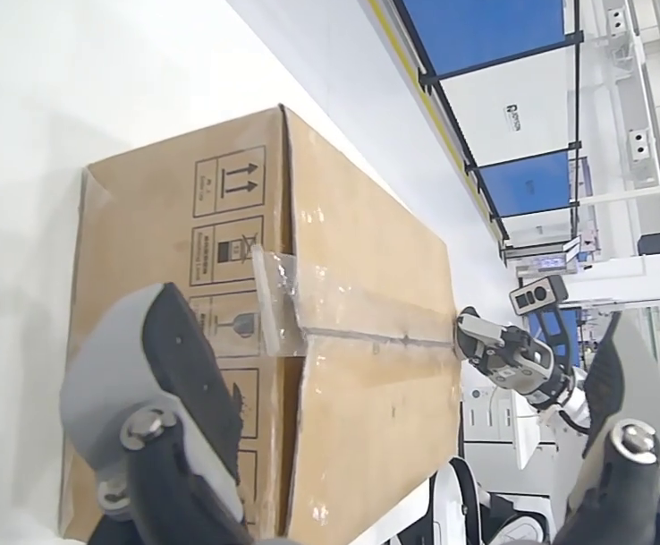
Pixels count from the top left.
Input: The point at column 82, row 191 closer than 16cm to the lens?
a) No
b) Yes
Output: a) No
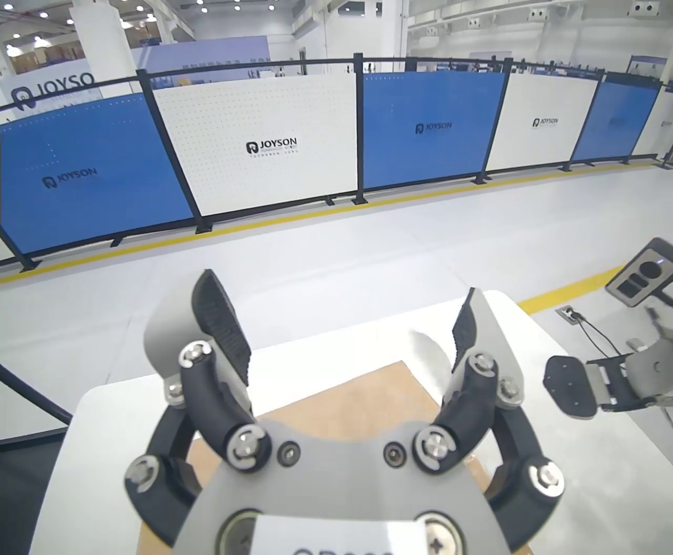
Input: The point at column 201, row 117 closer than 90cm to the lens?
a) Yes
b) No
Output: b) No
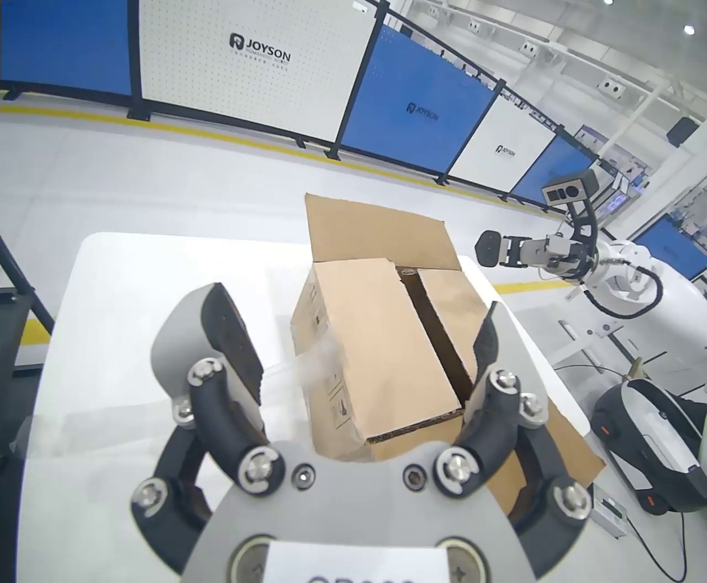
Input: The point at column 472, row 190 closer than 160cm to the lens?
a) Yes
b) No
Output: b) No
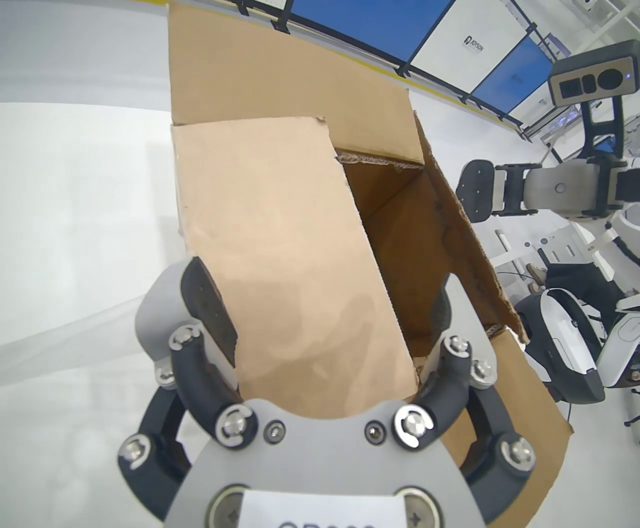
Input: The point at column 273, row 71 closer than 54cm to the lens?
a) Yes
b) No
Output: a) Yes
